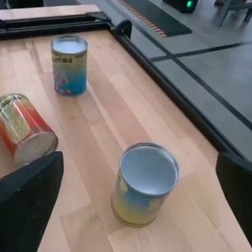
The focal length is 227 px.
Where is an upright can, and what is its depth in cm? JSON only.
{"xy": [145, 183], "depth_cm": 24.3}
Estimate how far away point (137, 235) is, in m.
0.292
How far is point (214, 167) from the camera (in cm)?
38.1
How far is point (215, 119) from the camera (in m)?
1.761
